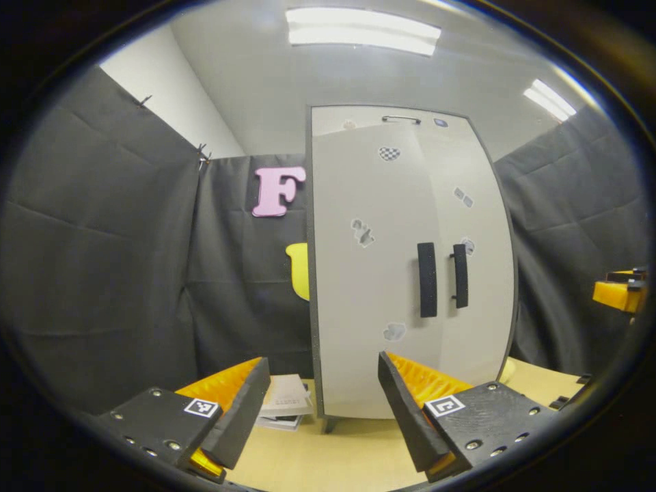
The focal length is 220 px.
For the grey shoe cabinet at <400, 272> versus the spot at pixel <139, 296>, the deeper object is the spot at pixel <139, 296>.
For the spot at pixel <347, 331> versus the spot at pixel <292, 254>, the deeper object is the spot at pixel <292, 254>.
For the spot at pixel <251, 193> versus the spot at pixel <465, 199>, the deeper object is the spot at pixel <251, 193>.
For the spot at pixel <380, 348> versus the spot at pixel <269, 305>, the deeper object is the spot at pixel <269, 305>.
A straight line from the grey shoe cabinet at <400, 272> to the spot at pixel <292, 254> would be 788 mm long.
